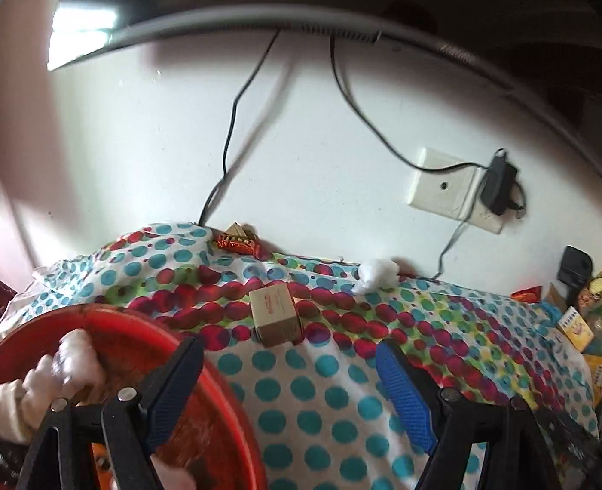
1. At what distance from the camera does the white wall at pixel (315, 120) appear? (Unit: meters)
Approximately 0.306 m.
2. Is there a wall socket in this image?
Yep.
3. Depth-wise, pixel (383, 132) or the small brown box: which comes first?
The small brown box.
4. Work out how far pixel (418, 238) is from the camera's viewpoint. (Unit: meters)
Approximately 0.374 m.
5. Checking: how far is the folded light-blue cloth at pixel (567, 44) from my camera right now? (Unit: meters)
Not in the image.
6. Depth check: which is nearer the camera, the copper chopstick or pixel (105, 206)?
Not visible.
